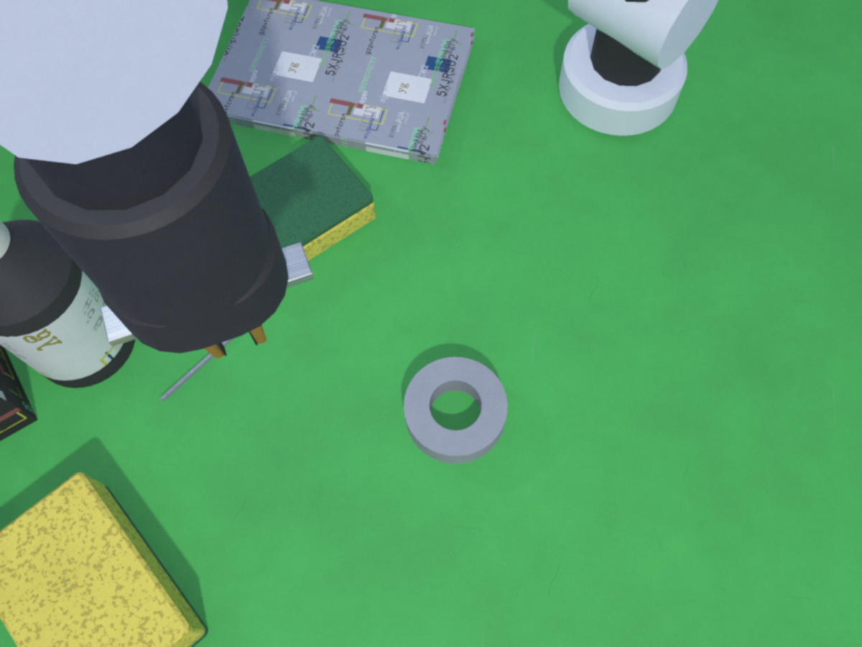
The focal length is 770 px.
Estimate the distance between the camera and the book at x=344, y=75. In m, please. Roughly is fine. Return JSON. -> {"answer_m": 0.59}
When you look at this picture and think about how far things are from the camera, which would you say is nearer, the spot at x=61, y=309 or the spot at x=320, y=208? Return JSON. -> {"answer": "spot at x=61, y=309"}
What's the distance between the book at x=344, y=75 and the spot at x=77, y=272? In m, please. Roughly is fine. Return JSON. -> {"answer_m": 0.26}
